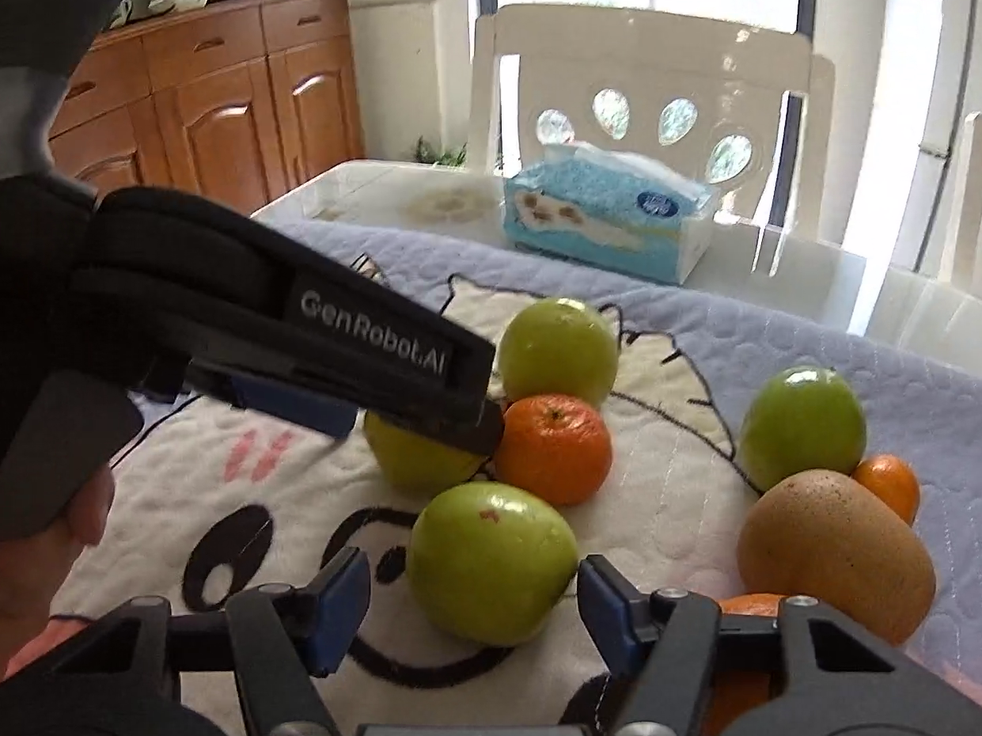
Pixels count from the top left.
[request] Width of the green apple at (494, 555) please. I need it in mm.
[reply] 43 mm.
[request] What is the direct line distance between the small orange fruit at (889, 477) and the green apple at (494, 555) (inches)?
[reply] 5.6 in.
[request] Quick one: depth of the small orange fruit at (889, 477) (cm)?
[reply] 16.7 cm.
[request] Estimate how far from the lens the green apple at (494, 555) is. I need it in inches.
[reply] 5.7 in.
